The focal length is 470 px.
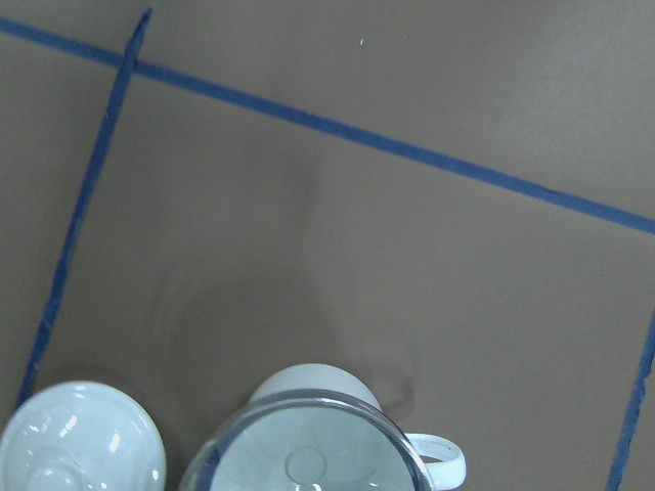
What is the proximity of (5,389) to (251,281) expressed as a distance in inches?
7.09

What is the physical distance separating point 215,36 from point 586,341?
329 millimetres

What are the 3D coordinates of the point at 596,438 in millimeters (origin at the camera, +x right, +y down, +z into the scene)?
(182, 130, 321)

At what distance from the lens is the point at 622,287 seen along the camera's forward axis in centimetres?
32.4

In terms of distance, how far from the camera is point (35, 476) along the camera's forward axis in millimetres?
279

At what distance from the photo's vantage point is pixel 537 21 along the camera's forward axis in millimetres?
330

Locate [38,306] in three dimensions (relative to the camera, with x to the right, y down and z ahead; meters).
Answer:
(-0.195, 0.040, 0.320)

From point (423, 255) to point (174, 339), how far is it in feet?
0.582

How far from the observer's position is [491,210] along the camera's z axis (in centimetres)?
32.5

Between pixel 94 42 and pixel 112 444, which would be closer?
pixel 112 444

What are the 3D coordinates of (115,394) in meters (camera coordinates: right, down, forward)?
(-0.138, 0.095, 0.307)

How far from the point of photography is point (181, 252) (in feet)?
1.057

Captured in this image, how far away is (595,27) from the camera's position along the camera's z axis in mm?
330

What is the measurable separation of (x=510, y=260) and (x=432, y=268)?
2.11 inches

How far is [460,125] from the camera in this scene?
0.327m

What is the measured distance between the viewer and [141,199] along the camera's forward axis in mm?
323

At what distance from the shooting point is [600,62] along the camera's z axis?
0.329 meters

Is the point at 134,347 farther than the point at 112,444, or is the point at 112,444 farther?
the point at 134,347

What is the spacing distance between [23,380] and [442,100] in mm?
342

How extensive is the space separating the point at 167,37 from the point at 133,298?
18.0 cm
